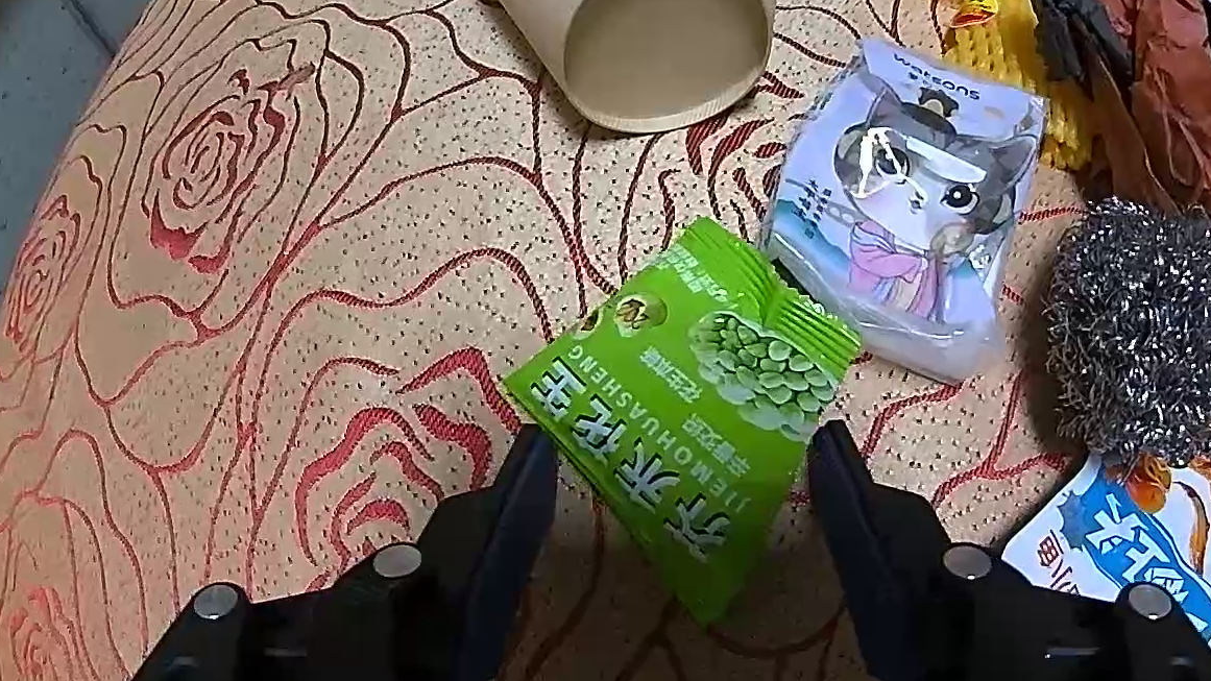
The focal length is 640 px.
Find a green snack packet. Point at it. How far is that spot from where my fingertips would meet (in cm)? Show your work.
Where the fingertips would meet: pixel (682, 450), depth ≈ 13.1 cm
Green snack packet: pixel (688, 390), depth ≈ 11.3 cm
Forward = object depth - fingertip depth = 11.3 - 13.1 = -1.8 cm
Right of the fingertips ≈ 0.1 cm
Down from the fingertips ≈ -1.6 cm
Total distance = √(forward² + right² + down²) = √((-1.8)² + 0.1² + (-1.6)²) = 2.4 cm
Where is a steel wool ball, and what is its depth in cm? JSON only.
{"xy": [1142, 329], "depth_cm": 10.0}
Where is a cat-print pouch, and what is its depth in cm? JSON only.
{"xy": [909, 215], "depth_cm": 12.4}
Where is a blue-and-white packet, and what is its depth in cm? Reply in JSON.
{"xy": [1148, 549], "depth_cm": 10.7}
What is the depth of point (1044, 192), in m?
0.154
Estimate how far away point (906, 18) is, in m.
0.184
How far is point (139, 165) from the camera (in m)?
0.163
